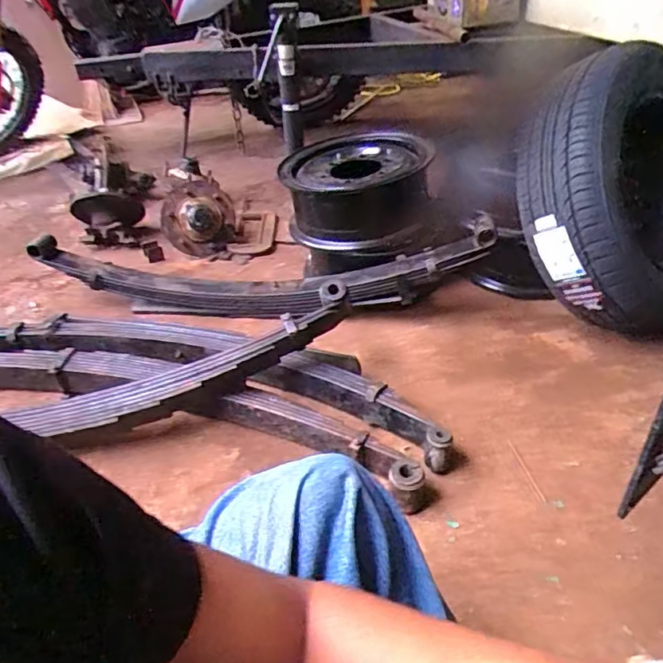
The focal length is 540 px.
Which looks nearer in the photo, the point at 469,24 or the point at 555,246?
the point at 555,246

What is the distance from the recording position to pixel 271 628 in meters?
0.315

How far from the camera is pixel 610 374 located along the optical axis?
124.5cm

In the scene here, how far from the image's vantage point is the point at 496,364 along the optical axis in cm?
126.9

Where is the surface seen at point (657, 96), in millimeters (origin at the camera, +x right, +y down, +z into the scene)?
(740, -533, 1229)

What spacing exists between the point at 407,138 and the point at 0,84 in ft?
6.299

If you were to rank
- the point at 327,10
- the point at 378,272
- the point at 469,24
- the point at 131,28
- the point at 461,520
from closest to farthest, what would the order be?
the point at 461,520 → the point at 378,272 → the point at 469,24 → the point at 131,28 → the point at 327,10

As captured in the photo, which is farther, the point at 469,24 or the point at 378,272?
the point at 469,24

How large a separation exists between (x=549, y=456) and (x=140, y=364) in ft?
2.947

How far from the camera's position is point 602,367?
1.271m

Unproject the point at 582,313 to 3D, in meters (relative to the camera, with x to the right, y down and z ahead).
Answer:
(0.565, -0.040, 1.219)

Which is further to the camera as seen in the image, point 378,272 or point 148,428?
point 378,272

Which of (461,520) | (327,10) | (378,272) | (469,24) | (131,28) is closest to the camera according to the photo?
(461,520)

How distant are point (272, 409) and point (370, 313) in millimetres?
467

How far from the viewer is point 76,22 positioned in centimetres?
200.3

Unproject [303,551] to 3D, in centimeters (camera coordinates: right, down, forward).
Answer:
(-2.6, 20.1, 49.3)

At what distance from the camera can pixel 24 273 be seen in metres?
1.703

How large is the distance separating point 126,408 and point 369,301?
0.630 m

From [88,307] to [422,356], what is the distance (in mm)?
953

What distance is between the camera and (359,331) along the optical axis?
4.545 feet

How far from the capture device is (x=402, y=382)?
4.065ft

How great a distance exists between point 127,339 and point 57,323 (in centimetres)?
20.2

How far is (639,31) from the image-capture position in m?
1.466
